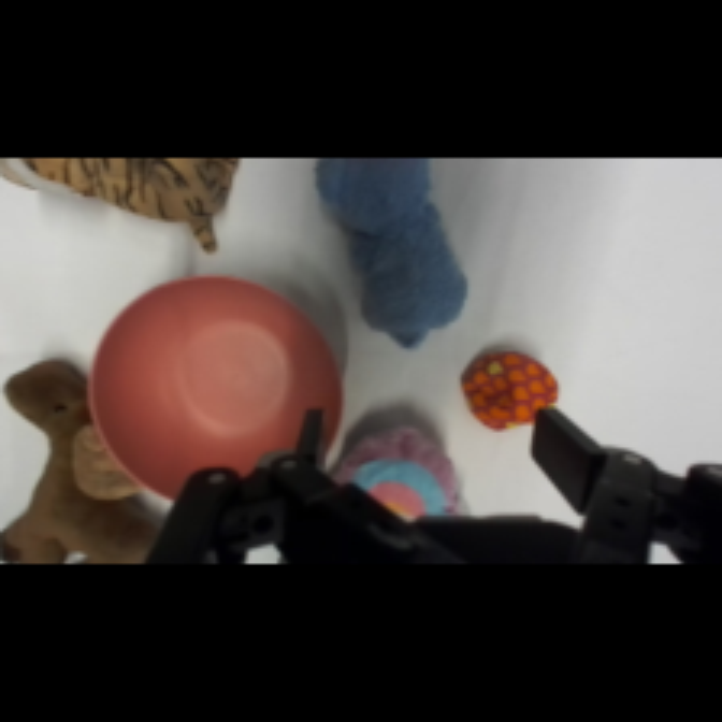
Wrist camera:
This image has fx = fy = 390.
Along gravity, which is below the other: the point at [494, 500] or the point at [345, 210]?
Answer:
The point at [494, 500].
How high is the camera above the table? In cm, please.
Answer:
33 centimeters.
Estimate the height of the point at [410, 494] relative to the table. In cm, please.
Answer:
7 centimeters.
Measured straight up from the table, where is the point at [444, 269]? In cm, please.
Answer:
5 centimeters.
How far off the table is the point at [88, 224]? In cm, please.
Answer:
0 centimeters.
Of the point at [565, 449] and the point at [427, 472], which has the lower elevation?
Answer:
The point at [427, 472].
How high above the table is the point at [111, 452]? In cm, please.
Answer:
6 centimeters.
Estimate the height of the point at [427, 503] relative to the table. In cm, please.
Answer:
7 centimeters.
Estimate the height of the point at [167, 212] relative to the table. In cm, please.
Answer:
4 centimeters.
